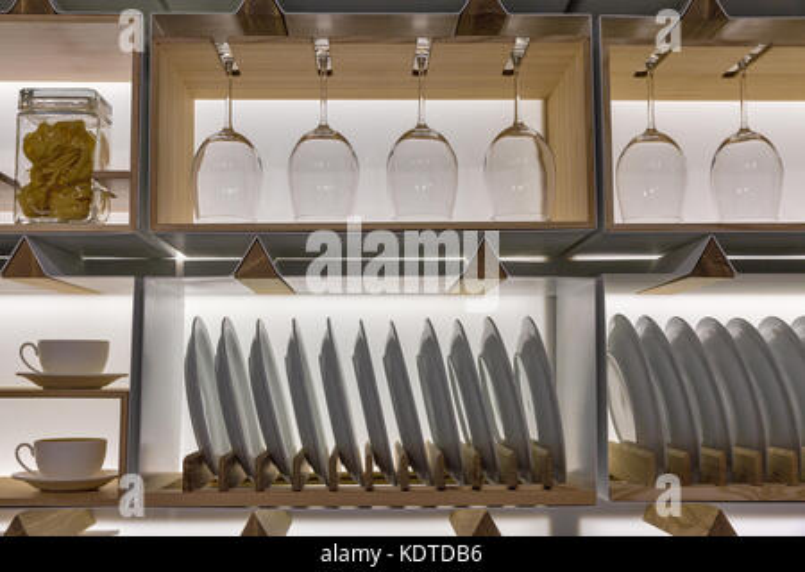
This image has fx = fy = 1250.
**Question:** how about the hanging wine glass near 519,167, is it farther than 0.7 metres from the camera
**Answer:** Yep.

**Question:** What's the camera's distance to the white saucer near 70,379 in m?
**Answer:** 1.70 metres.

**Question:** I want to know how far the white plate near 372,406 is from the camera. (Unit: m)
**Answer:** 1.67 metres.

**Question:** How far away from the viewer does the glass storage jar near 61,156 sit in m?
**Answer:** 1.71 metres.

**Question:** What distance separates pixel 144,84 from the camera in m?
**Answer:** 1.68 metres.

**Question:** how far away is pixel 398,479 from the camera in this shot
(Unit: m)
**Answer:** 1.68 metres.

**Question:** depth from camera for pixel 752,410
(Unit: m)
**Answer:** 1.70 metres.

